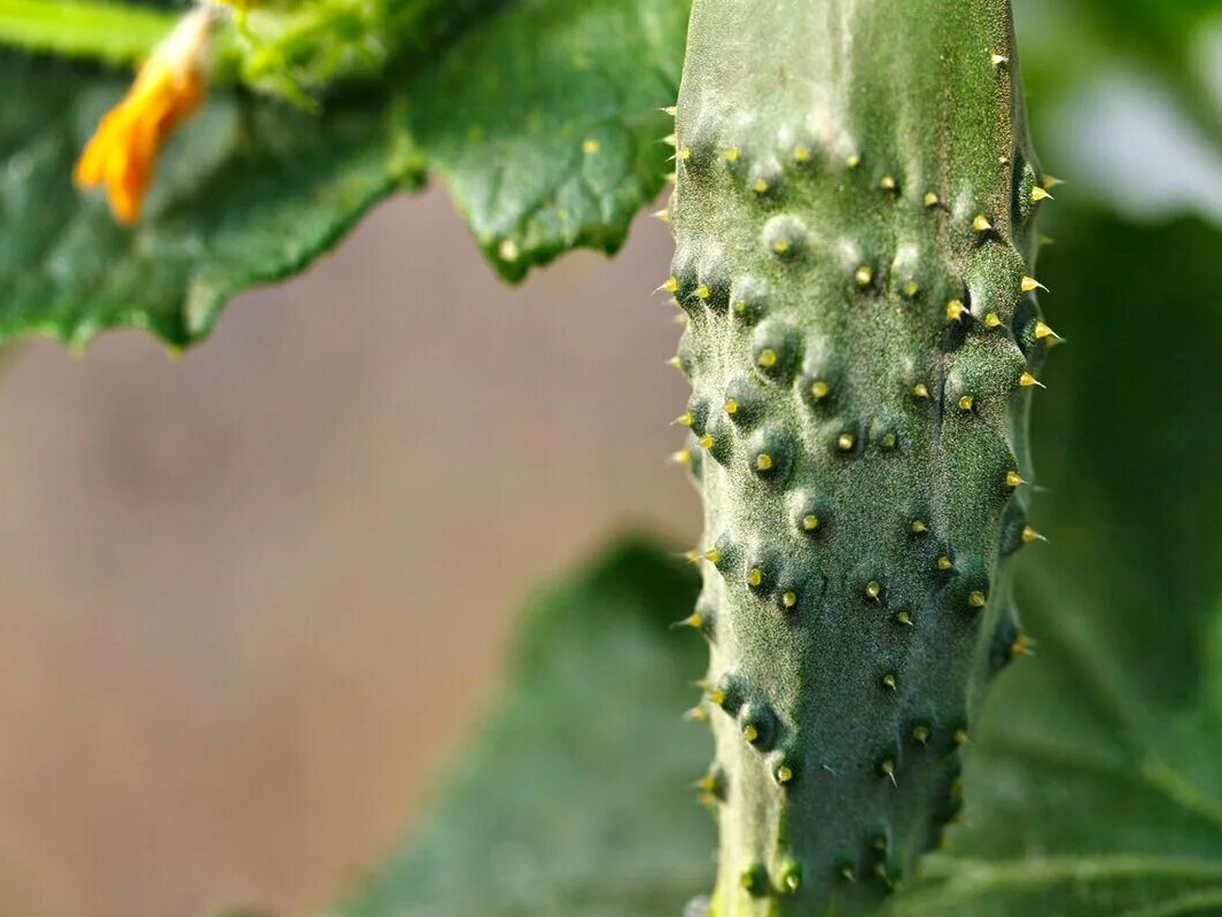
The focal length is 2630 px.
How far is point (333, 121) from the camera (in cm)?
29.7
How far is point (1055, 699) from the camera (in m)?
0.321
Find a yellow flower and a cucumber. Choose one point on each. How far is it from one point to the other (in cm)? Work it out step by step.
Yellow flower: pixel (148, 118), depth: about 27.9 cm
Cucumber: pixel (849, 381), depth: about 21.9 cm
Gap across the image: about 7.6 cm
Depth gap = 27.9 - 21.9 = 6.0 cm
Distance = sqrt(gap across the image^2 + depth gap^2) = sqrt(7.6^2 + 6.0^2) = 9.7 cm
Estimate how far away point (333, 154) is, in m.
0.295
